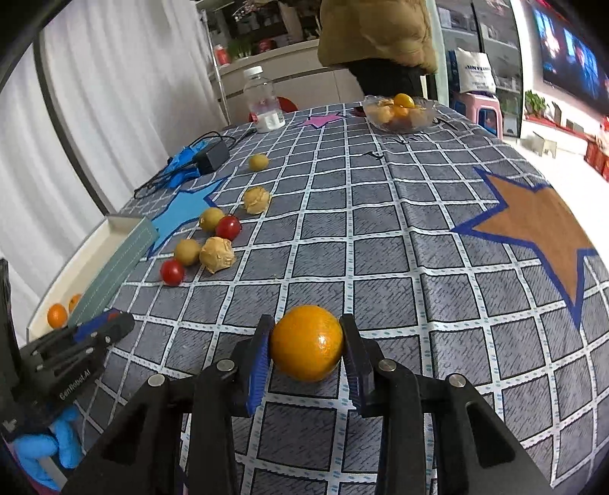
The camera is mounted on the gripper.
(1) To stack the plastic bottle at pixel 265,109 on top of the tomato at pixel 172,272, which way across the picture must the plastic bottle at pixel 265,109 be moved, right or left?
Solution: Left
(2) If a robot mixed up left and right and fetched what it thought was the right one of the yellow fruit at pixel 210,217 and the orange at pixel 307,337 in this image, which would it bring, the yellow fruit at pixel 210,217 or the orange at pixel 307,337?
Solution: The yellow fruit
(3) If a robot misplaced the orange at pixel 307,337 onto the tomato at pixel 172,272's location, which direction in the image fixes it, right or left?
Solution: Right
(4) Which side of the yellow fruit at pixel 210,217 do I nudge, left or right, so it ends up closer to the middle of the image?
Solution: Left
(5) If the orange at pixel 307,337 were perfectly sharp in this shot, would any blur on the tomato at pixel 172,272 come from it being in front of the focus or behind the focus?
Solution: Behind the focus
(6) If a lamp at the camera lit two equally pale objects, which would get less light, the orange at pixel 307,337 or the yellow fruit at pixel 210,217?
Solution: The yellow fruit
